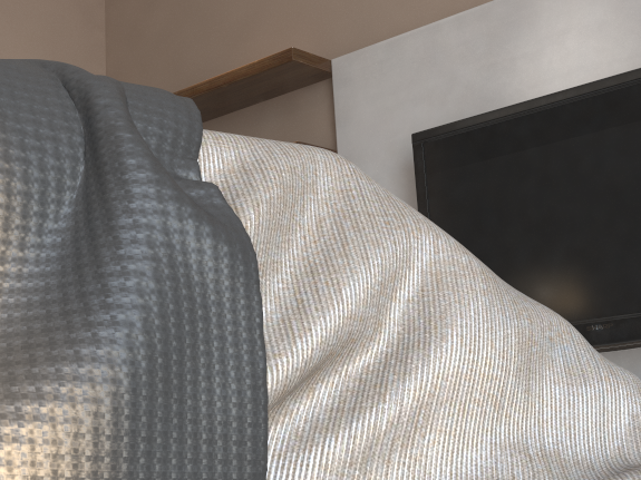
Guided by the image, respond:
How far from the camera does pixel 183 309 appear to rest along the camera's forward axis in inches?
18.9

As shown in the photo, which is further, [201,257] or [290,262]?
[290,262]

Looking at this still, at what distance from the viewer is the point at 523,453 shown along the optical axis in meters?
0.59

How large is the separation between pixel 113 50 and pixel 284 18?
1.04 m

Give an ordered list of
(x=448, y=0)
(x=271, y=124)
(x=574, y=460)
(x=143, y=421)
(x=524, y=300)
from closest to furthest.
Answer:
(x=143, y=421), (x=574, y=460), (x=524, y=300), (x=448, y=0), (x=271, y=124)

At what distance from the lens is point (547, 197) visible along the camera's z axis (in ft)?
8.58

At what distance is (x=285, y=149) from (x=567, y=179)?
2.05 metres

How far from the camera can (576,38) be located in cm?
275

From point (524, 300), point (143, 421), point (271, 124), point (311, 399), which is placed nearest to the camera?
point (143, 421)

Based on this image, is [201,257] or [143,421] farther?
[201,257]

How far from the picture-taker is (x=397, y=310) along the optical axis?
605 millimetres

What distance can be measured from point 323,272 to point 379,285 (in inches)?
1.4

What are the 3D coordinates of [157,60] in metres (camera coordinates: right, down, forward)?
(-0.67, -0.75, 4.12)

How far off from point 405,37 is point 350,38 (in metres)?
0.28

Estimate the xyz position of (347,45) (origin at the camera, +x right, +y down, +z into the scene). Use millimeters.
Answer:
(95, -682, 3410)

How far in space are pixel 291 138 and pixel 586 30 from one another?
122 centimetres

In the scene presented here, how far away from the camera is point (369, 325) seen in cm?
58

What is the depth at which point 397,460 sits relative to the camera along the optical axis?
1.83 feet

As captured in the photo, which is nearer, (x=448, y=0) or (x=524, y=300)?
(x=524, y=300)

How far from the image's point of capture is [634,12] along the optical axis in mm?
2631

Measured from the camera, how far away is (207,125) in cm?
387

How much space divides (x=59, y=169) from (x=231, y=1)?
11.4 feet

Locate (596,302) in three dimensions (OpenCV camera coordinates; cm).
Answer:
(71, 16, 249)
